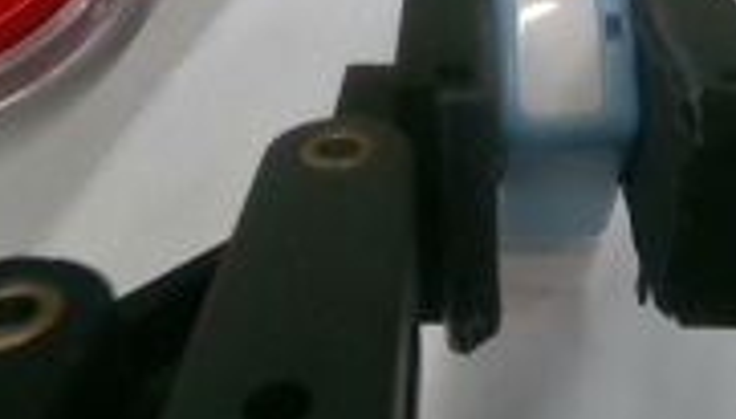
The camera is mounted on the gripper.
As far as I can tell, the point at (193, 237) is 14.3 cm from the camera.
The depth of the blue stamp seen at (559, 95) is 9.6 cm.
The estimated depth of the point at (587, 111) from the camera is 9.6 cm.
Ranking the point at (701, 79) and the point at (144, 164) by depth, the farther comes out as the point at (144, 164).
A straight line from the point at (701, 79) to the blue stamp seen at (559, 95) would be 1.9 cm long.
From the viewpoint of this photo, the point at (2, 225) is 14.5 cm away.
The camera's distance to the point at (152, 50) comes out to 15.4 cm.
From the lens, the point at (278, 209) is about 7.4 cm away.
